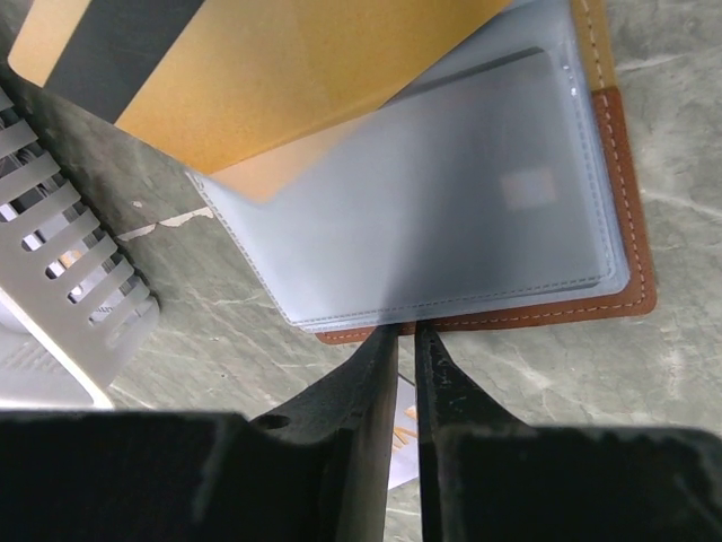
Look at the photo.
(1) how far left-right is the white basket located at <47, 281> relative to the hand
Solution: 10.1 centimetres left.
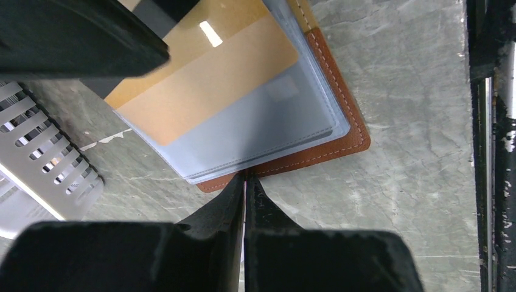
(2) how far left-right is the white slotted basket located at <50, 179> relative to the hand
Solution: 11.5 centimetres left.
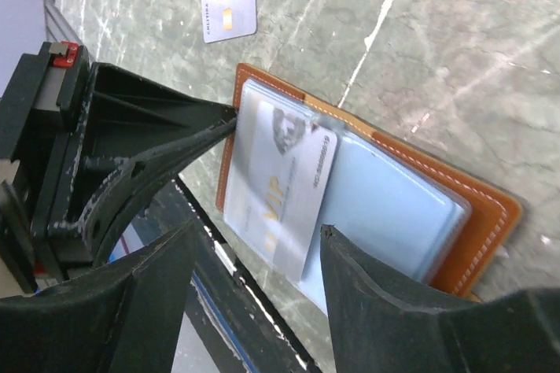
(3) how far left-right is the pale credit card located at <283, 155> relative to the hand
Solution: 1.3 centimetres right.
